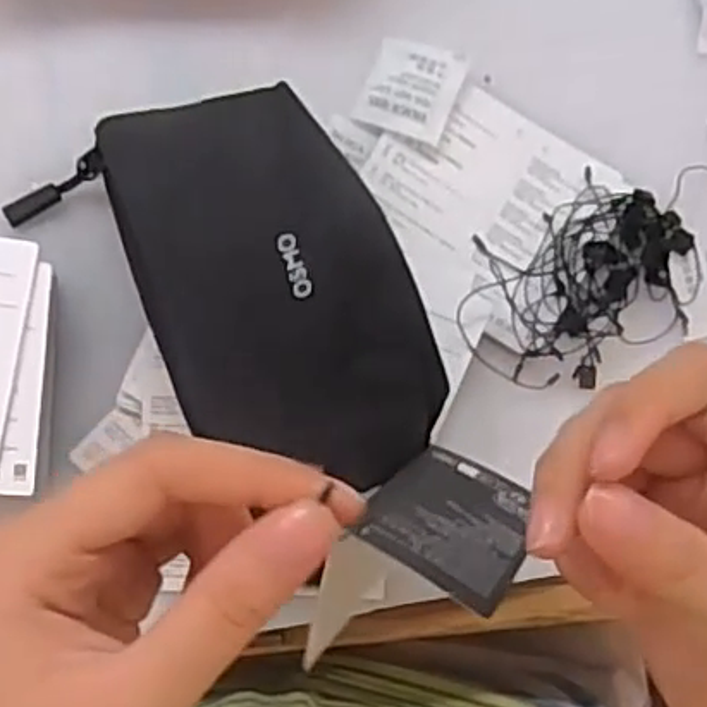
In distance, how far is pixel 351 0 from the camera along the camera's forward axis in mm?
450

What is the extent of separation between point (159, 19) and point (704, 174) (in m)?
0.247

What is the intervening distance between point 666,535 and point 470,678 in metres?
0.275

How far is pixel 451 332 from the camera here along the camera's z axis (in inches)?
15.94

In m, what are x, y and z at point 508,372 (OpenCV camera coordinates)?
(0.065, 0.008, 0.419)

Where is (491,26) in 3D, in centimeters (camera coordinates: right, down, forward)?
(6.0, -14.3, 45.0)

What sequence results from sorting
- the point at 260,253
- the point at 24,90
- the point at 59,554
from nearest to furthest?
1. the point at 59,554
2. the point at 260,253
3. the point at 24,90

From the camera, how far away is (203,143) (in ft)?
1.265

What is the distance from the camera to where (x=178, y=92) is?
17.00 inches

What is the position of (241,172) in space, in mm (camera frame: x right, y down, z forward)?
(-43, -68, 381)

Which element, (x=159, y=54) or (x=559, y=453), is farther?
(x=159, y=54)

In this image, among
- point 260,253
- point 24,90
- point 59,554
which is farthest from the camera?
point 24,90

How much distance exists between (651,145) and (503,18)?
86 mm

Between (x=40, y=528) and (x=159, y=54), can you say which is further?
(x=159, y=54)

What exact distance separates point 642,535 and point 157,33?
321mm

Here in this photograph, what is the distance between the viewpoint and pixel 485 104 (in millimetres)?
439

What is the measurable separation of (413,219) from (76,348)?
15.2 centimetres

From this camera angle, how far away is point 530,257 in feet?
1.398

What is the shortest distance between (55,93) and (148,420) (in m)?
0.147

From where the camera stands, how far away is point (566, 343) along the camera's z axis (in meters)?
0.422

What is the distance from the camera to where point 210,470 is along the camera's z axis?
0.698 feet

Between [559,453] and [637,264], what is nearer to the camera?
[559,453]

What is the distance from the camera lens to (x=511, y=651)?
1.561ft
